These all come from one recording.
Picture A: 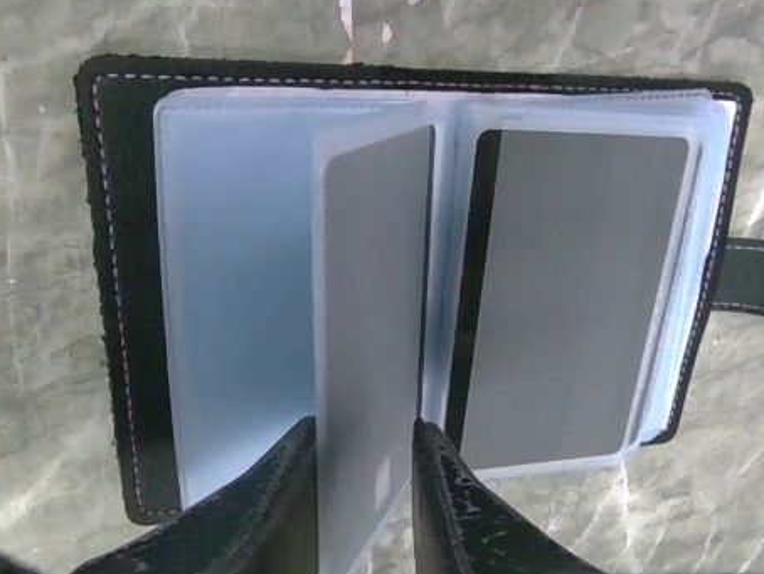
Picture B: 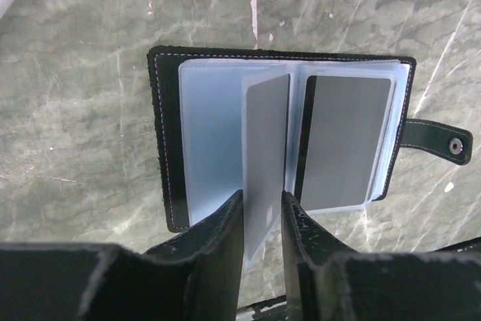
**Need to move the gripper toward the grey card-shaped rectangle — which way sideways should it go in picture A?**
right

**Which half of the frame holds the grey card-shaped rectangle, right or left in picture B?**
right

